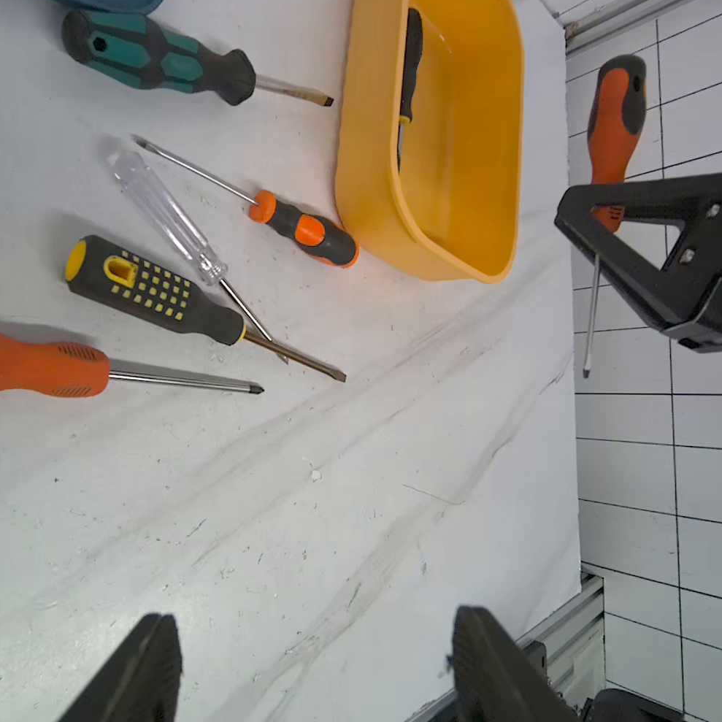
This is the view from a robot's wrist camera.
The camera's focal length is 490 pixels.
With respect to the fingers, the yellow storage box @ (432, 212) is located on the right.
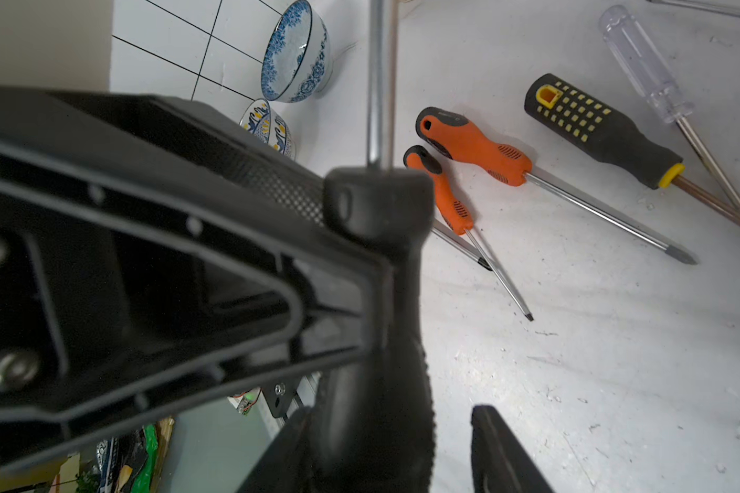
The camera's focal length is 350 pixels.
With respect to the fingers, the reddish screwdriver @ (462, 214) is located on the right.
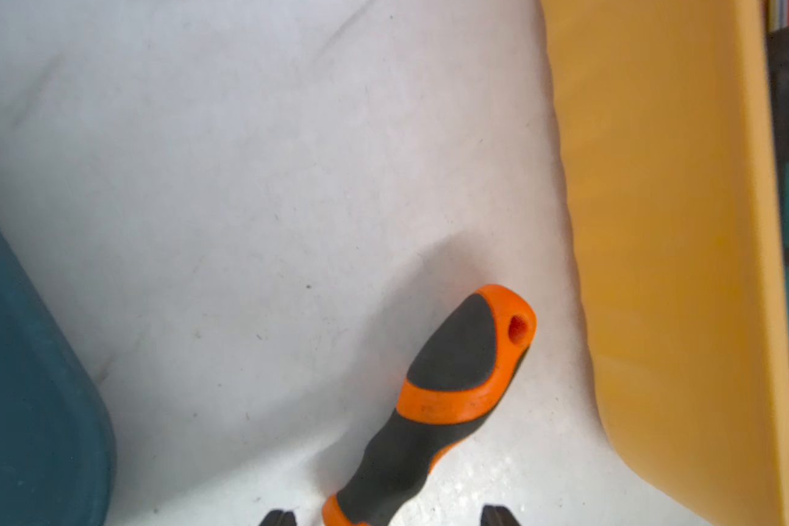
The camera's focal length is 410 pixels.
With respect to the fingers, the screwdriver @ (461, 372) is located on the right.
